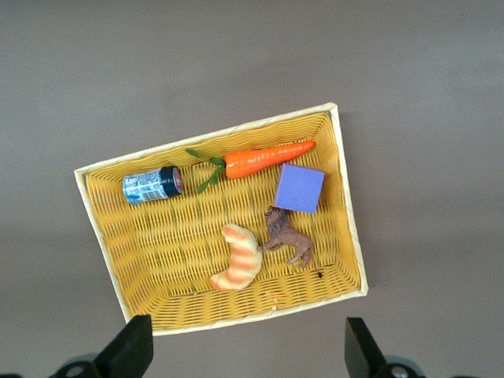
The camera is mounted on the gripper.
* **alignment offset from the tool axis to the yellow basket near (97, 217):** left: 10.0 inches, up: 0.1 inches
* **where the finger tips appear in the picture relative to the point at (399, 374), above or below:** above
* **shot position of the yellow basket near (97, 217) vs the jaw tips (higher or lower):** higher
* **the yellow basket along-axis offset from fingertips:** 13.2 inches
